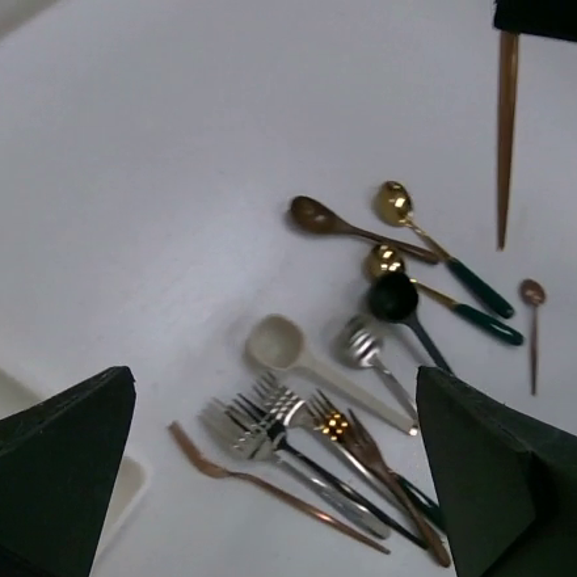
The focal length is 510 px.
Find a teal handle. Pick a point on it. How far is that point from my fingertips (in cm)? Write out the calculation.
Where the fingertips would meet: at (270, 378), depth ≈ 14.9 cm
Teal handle: at (487, 295), depth ≈ 51.1 cm
Ahead = object depth - fingertip depth = 51.1 - 14.9 = 36.2 cm
Right of the fingertips ≈ 20.2 cm
Down from the fingertips ≈ -4.3 cm
Straight-line distance = √(ahead² + right² + down²) = √(36.2² + 20.2² + (-4.3)²) = 41.7 cm
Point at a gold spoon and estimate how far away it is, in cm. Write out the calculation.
Position in the image: (394, 202)
Edge pixels: (380, 189), (488, 308)
Apparent size = √((488 - 380)² + (308 - 189)²) = 161 px
True size ≈ 16.2 cm
Depth = focal length · true size / apparent size = 510 · 16.2 / 161 = 51.3 cm
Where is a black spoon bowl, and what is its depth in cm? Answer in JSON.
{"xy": [394, 294], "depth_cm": 46.7}
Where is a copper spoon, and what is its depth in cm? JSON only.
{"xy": [311, 217], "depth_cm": 46.7}
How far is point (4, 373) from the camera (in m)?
0.38
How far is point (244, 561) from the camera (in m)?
0.40
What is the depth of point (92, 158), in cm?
44.0
